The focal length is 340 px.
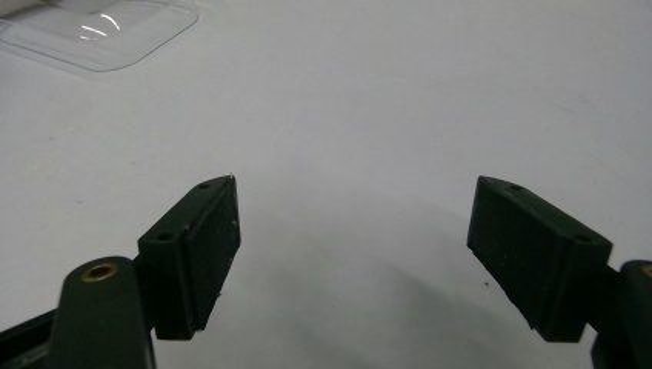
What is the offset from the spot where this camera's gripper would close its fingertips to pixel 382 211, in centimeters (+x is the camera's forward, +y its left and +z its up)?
(3.5, -1.6, -0.5)

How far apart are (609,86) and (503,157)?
0.099m

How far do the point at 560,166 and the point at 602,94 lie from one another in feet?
0.241

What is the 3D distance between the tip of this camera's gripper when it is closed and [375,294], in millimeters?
38

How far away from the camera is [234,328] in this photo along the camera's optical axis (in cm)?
11.8

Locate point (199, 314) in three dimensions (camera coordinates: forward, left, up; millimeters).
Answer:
(70, 27, -28)

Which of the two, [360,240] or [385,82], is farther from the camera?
[385,82]

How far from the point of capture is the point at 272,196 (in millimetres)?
153

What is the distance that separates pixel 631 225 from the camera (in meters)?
0.142

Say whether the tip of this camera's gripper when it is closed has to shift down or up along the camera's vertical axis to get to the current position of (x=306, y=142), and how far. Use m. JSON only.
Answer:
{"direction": "up", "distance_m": 0.028}

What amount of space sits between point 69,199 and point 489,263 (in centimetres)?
17.5

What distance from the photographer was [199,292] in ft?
0.230

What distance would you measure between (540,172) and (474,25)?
0.457 feet

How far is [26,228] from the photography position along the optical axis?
0.143 meters

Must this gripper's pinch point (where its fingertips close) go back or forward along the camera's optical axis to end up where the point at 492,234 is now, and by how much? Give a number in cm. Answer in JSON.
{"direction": "back", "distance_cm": 2.4}

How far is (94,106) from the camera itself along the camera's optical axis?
192 mm

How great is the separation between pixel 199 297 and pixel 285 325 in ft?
0.187

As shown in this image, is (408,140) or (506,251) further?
(408,140)

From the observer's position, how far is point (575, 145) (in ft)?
0.559

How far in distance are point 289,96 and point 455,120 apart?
95mm

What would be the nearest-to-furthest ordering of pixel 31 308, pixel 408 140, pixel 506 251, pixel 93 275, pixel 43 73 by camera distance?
pixel 93 275 → pixel 506 251 → pixel 31 308 → pixel 408 140 → pixel 43 73

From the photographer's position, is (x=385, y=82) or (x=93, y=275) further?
(x=385, y=82)

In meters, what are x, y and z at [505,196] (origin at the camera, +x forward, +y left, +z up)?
(0.083, -0.045, -0.003)

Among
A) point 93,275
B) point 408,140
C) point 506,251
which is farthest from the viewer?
point 408,140

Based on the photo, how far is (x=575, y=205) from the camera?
0.148 meters

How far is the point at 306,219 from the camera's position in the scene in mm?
145

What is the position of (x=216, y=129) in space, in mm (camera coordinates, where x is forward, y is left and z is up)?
(179, 59, 29)
